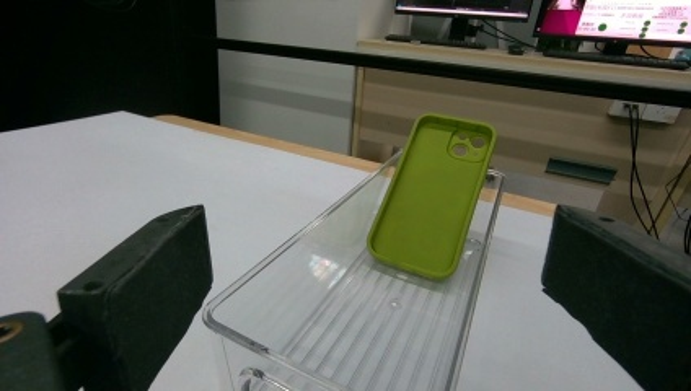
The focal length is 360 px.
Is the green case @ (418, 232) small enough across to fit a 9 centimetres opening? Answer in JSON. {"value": true}
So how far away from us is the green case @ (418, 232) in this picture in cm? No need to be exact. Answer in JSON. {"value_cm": 30}
